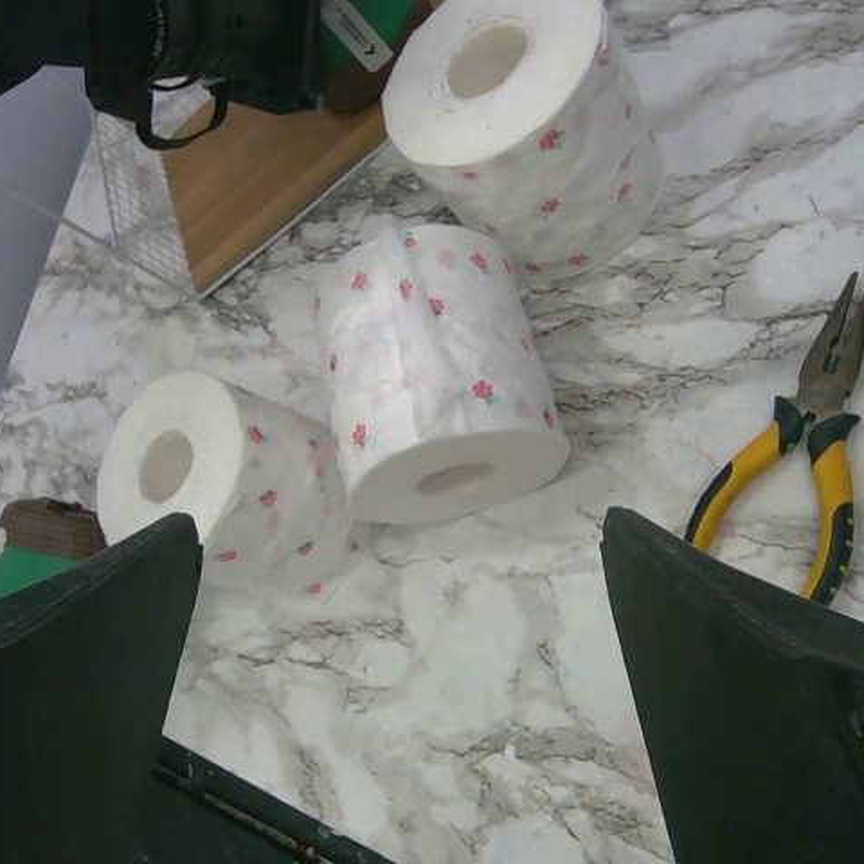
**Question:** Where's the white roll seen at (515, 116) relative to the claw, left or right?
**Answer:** From what I can see, right.

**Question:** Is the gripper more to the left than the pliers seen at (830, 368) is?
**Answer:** Yes.

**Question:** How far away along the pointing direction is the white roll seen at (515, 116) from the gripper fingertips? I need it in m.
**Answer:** Something like 0.222 m.

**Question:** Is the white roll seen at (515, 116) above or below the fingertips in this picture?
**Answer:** In the picture, the white roll seen at (515, 116) is above the fingertips.

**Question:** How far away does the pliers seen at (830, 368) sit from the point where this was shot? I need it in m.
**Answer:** It's 0.309 m away.

